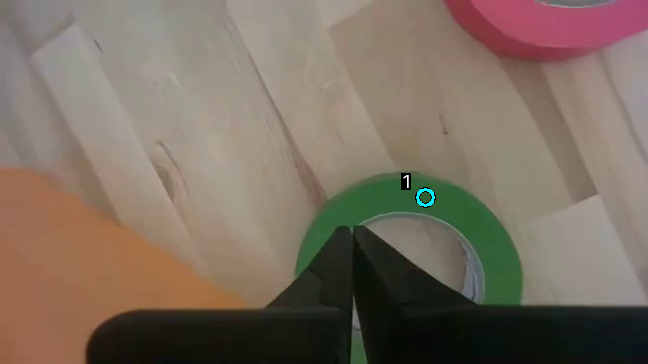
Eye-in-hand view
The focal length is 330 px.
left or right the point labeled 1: right
